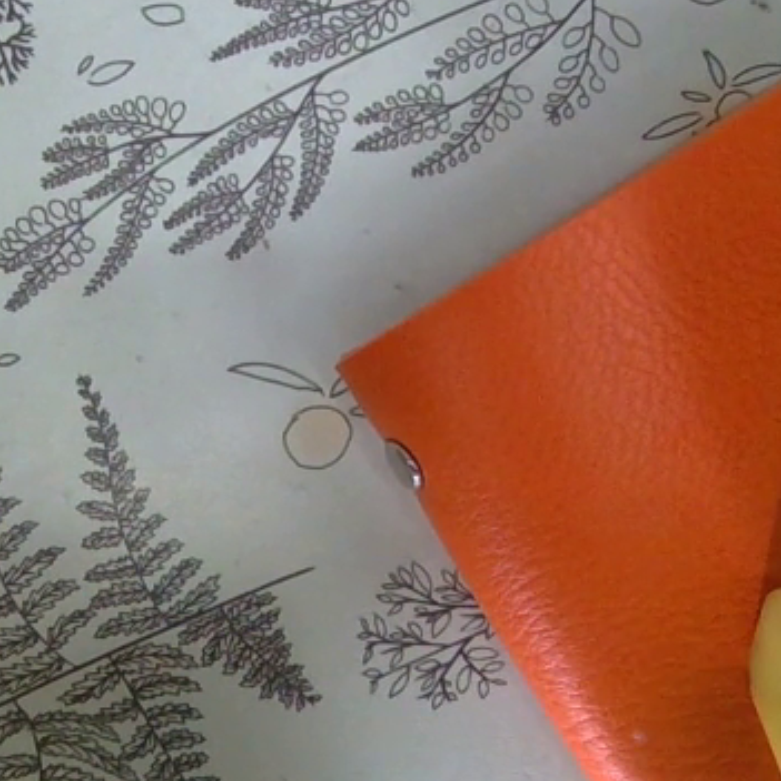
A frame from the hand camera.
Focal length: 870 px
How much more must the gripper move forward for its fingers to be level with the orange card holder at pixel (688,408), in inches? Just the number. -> 0.4
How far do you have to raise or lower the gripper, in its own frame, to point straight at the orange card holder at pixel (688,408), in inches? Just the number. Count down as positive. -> -0.9
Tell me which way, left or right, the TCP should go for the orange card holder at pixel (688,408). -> right
